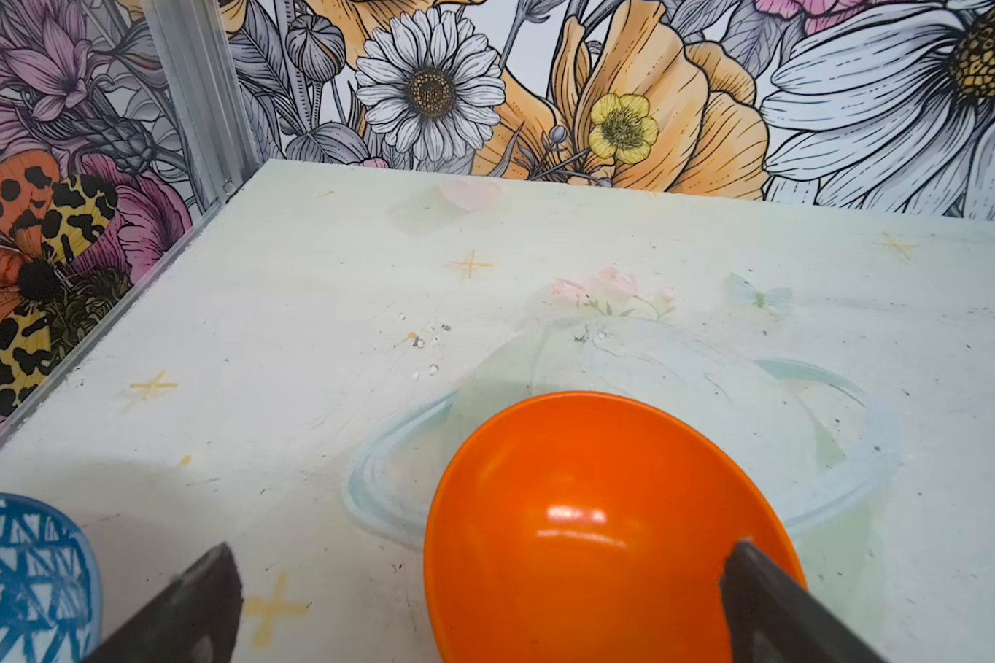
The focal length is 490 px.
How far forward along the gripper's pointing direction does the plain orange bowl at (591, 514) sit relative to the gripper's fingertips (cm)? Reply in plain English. Along the gripper's pointing direction, the plain orange bowl lies ahead of the fingertips by 7.7 centimeters.
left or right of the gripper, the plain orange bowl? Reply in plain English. From the hand's current position, the plain orange bowl is to the right.
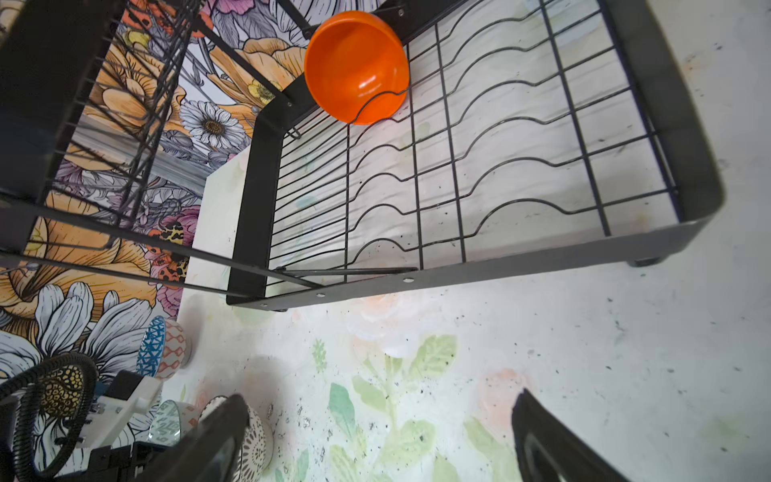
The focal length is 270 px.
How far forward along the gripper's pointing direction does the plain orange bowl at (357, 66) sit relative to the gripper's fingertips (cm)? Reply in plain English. Along the gripper's pointing direction, the plain orange bowl lies ahead of the fingertips by 29.5 centimeters.
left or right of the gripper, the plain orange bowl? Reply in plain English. From the hand's current position, the plain orange bowl is to the left.
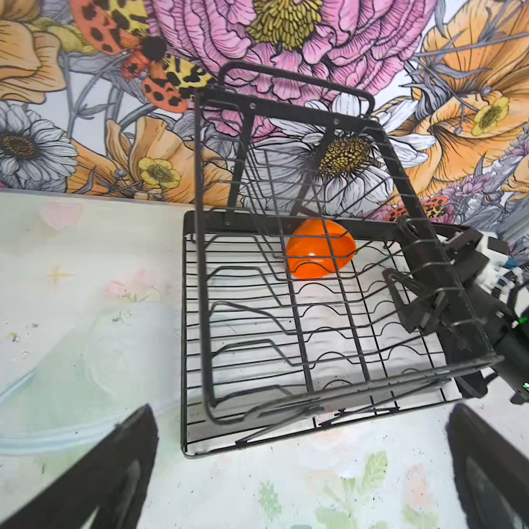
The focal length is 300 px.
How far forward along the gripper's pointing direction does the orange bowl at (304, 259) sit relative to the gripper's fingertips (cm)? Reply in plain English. Along the gripper's pointing direction, the orange bowl lies ahead of the fingertips by 35.6 centimeters.
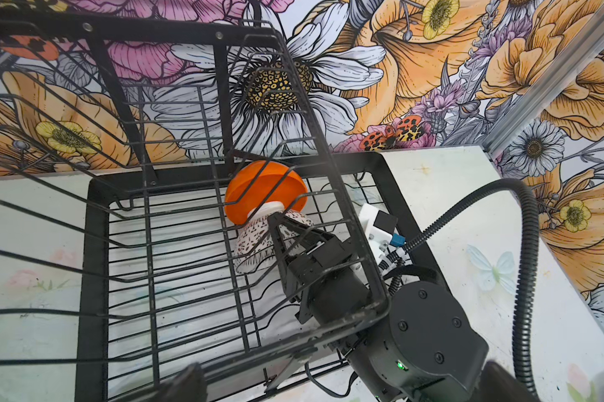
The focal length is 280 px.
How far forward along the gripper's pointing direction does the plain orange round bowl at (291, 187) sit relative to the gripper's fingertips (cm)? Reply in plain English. Along the gripper's pointing direction, the plain orange round bowl lies ahead of the fingertips by 30.0 centimeters.
